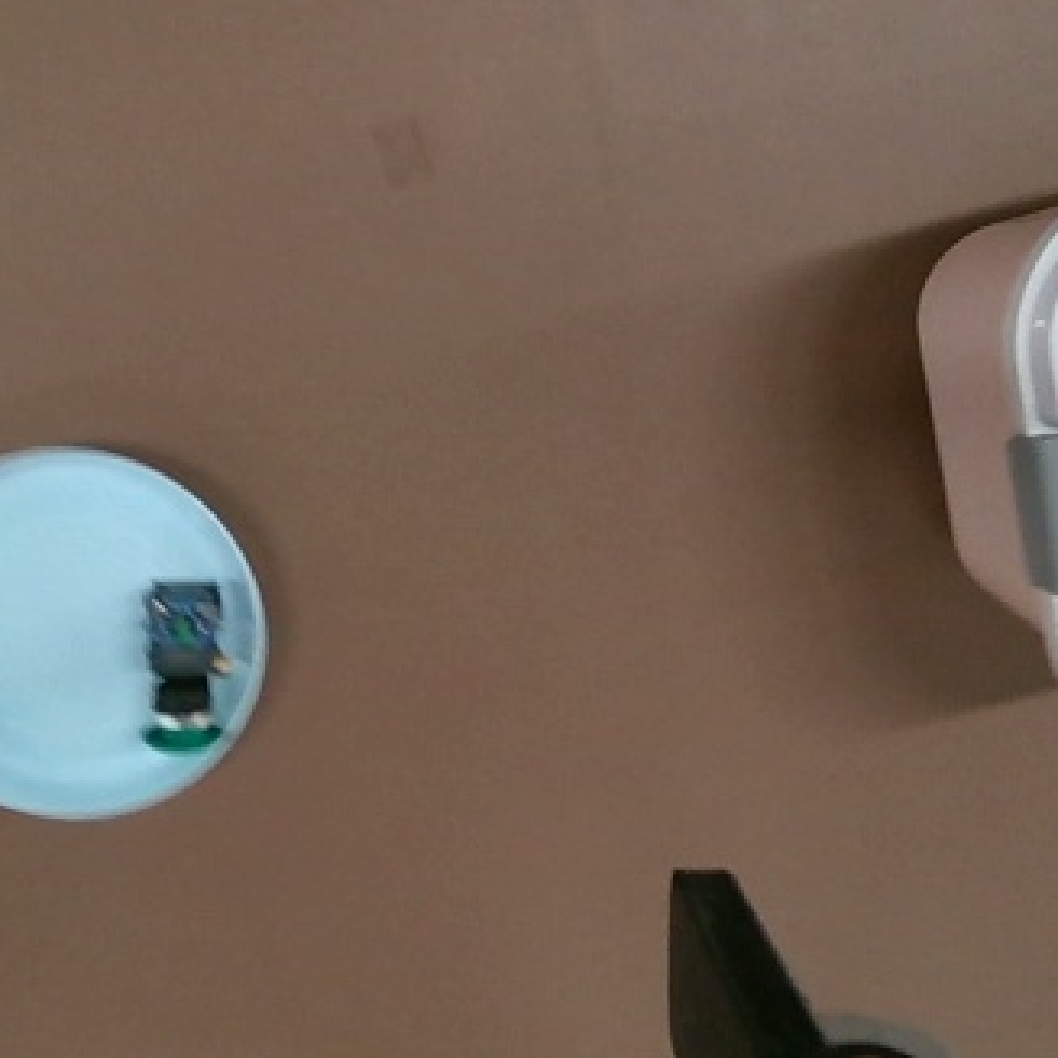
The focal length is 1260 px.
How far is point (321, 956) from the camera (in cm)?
65.9
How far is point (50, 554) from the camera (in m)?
0.614
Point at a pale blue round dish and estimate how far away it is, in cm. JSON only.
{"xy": [21, 577], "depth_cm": 61.5}
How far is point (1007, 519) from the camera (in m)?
0.514
